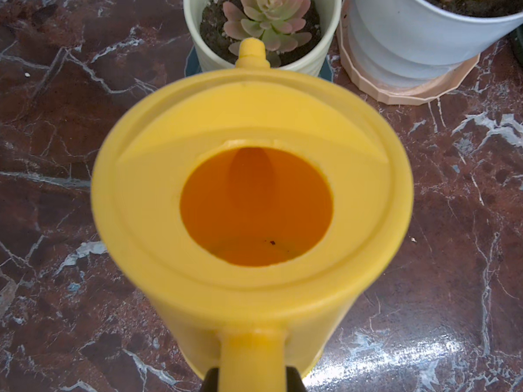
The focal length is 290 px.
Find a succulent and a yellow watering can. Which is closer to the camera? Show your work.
Succulent: pixel (274, 8), depth ≈ 19.7 cm
Yellow watering can: pixel (216, 150), depth ≈ 8.7 cm
Depths: 8.7 < 19.7
Answer: yellow watering can
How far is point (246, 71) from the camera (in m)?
0.097
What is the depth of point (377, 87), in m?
0.270
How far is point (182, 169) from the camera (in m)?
0.083
